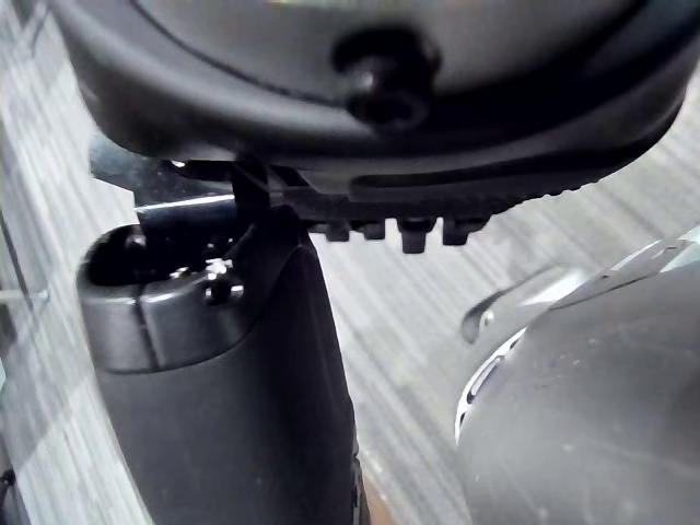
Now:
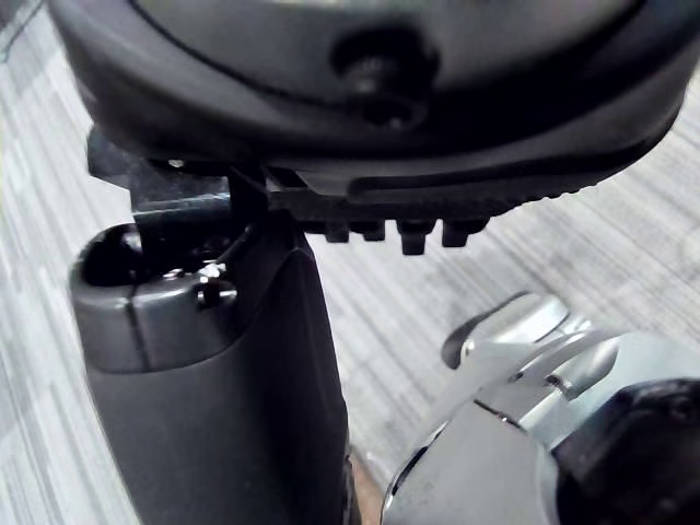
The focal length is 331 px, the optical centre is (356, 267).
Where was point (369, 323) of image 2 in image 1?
hidden
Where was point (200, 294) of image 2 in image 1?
on the gripper
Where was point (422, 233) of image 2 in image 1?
on the gripper
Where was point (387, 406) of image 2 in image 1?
hidden
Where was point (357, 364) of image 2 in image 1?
hidden
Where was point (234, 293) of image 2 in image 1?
on the gripper
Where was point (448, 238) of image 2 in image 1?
on the gripper
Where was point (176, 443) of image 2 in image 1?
moved
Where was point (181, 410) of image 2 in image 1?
moved
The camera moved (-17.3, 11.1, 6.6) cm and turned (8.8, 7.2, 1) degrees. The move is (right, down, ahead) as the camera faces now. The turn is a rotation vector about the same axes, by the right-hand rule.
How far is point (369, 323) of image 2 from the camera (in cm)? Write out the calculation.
Match in image 1: hidden, so can't triangulate
Depth by eye ≈ 61.2 cm
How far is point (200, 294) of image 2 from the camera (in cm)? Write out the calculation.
Match in image 1: it moves with the camera, so can't triangulate
Depth by eye ≈ 4.7 cm
